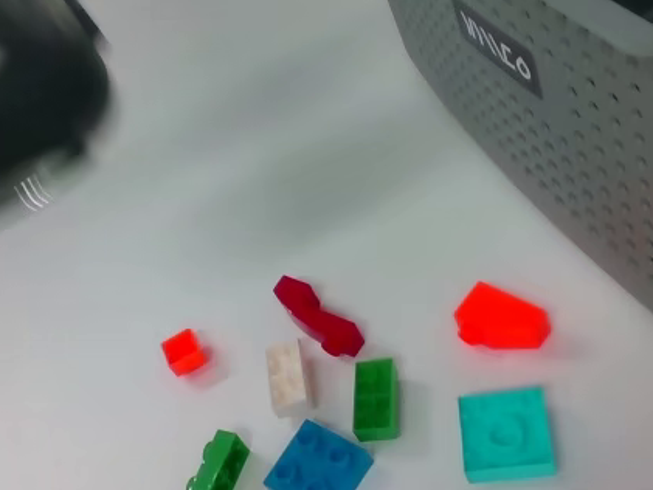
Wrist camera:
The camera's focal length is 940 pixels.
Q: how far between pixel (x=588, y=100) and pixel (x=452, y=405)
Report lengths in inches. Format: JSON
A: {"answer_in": 5.3}
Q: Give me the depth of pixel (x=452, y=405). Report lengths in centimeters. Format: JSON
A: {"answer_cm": 37.1}
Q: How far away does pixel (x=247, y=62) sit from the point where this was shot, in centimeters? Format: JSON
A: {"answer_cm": 55.3}
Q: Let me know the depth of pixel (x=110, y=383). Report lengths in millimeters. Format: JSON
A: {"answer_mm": 437}
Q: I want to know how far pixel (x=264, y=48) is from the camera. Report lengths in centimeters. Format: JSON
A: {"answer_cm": 55.6}
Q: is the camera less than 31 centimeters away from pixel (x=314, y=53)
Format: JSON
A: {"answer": false}
